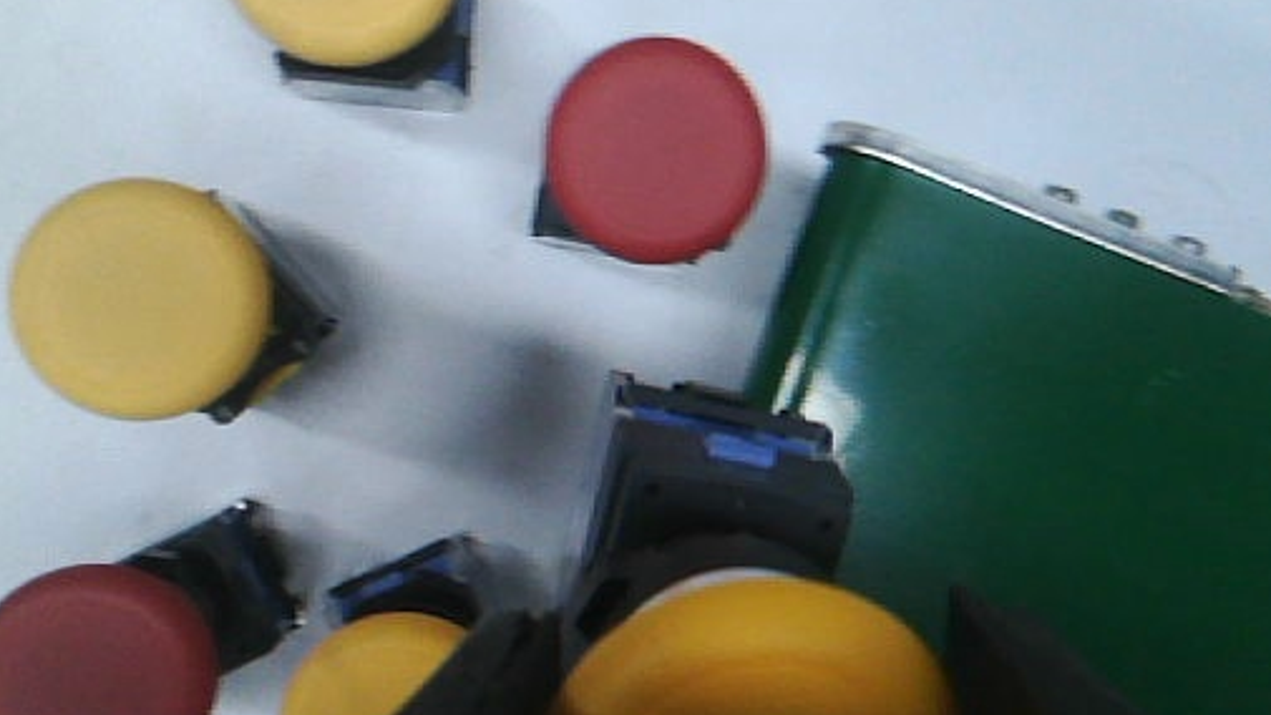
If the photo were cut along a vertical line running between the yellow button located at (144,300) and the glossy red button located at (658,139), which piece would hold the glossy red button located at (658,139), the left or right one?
Right
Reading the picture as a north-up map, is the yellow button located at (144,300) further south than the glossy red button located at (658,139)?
Yes
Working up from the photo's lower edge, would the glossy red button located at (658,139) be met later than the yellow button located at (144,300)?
Yes
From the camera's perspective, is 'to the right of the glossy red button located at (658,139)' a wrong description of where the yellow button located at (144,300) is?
Yes
